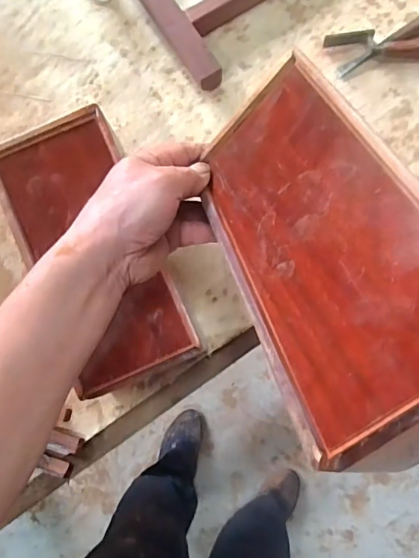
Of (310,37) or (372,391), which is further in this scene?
(310,37)

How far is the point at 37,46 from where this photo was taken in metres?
0.591

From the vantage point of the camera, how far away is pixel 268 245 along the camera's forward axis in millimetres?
303

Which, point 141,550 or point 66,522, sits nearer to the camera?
point 141,550

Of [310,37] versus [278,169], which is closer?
[278,169]

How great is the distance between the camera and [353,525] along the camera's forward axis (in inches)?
46.64

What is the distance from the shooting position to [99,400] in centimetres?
51.5

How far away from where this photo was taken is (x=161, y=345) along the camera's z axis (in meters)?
0.432

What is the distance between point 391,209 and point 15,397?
9.65 inches

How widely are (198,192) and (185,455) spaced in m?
0.991

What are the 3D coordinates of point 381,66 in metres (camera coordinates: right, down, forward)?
(0.212, -0.260, 0.568)

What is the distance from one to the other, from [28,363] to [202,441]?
101.3cm

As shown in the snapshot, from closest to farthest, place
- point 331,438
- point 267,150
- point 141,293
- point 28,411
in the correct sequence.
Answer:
point 331,438
point 28,411
point 267,150
point 141,293

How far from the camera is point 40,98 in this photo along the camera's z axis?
58.5 cm

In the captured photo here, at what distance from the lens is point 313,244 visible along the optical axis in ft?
0.906

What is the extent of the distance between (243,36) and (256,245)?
1.286ft

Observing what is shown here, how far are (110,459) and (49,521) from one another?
221 mm

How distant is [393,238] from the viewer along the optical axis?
9.32 inches

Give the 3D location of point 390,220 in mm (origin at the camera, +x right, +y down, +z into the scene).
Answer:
(96, -31, 242)

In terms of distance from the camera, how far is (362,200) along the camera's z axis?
0.847ft

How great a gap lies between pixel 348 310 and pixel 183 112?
40.7 centimetres

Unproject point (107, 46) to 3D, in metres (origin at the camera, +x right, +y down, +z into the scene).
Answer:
(-0.124, -0.286, 0.589)

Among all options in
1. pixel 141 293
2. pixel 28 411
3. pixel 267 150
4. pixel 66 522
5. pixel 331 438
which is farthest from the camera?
pixel 66 522
